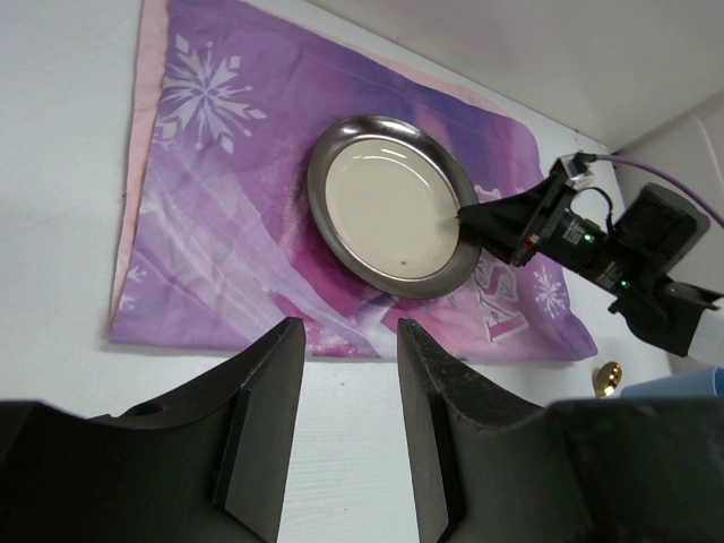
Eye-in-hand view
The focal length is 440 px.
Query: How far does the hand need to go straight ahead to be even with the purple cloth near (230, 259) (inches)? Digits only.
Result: 7.0
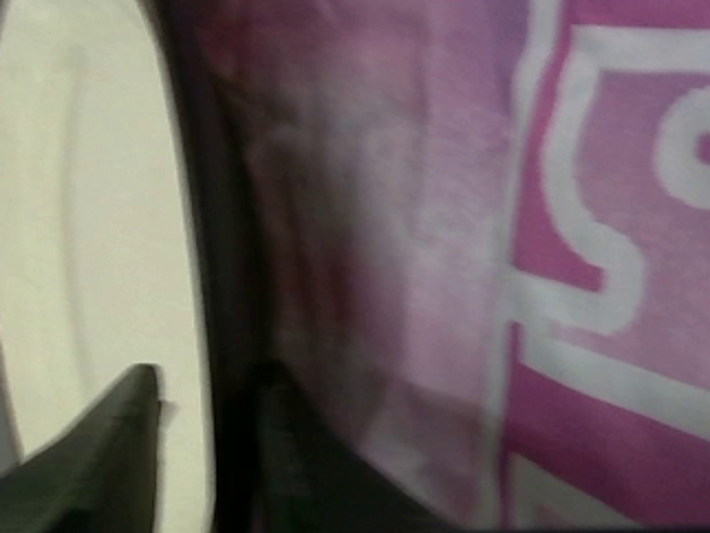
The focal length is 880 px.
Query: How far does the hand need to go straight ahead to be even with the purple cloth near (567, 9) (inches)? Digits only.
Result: 0.6
